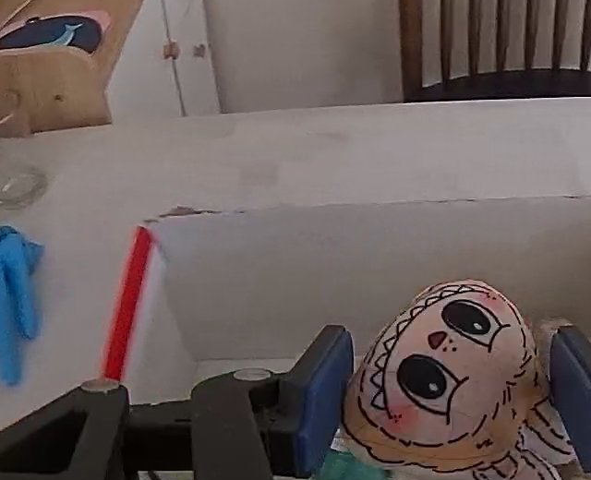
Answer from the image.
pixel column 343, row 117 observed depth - 0.56 m.
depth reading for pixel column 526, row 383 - 0.14 m.
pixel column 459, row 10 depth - 1.11 m.
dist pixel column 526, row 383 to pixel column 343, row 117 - 0.44 m.
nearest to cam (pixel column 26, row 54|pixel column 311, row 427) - Pixel column 311, row 427.
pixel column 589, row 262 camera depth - 0.33 m.
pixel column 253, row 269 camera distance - 0.35 m.
